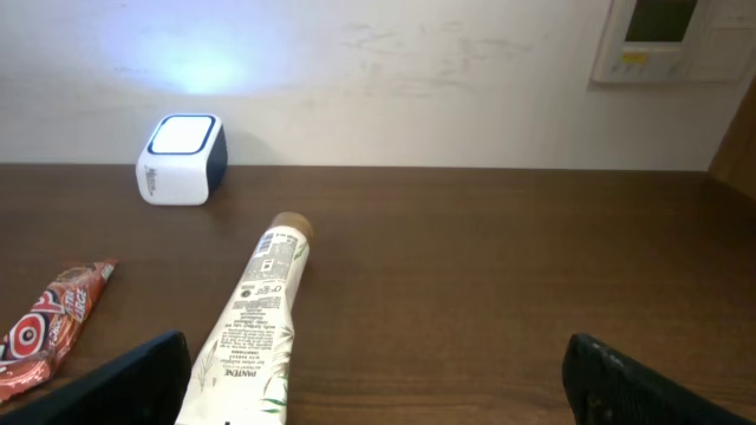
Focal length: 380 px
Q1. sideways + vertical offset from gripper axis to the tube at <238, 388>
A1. 8.9 centimetres to the left; 13.6 centimetres down.

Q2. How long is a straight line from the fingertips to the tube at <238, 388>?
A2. About 19.2 centimetres.

